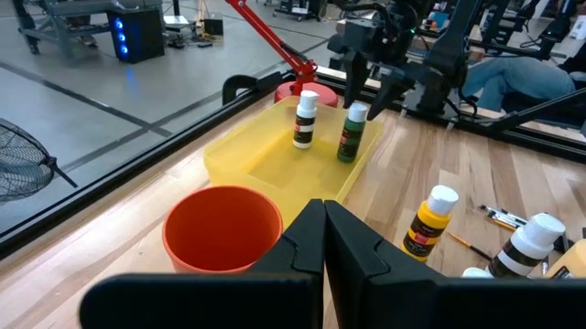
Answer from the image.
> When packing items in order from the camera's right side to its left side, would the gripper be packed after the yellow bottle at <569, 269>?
Yes
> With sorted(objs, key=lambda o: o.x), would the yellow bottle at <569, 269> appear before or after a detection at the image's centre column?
After
